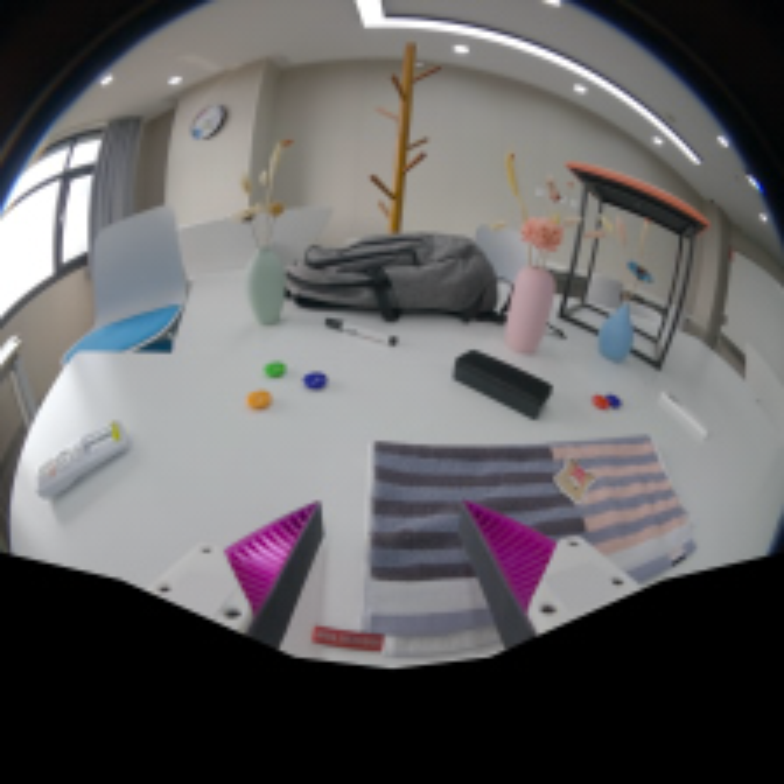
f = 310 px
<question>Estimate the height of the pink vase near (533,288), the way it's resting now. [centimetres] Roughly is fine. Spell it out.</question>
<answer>Fourteen centimetres</answer>
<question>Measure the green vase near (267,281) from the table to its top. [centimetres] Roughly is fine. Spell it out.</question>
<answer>Thirteen centimetres</answer>
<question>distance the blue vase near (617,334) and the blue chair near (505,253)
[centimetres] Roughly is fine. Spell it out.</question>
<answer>One hundred nine centimetres</answer>
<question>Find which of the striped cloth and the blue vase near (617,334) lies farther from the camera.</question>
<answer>The blue vase</answer>
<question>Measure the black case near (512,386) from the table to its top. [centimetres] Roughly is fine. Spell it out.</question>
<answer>Three centimetres</answer>
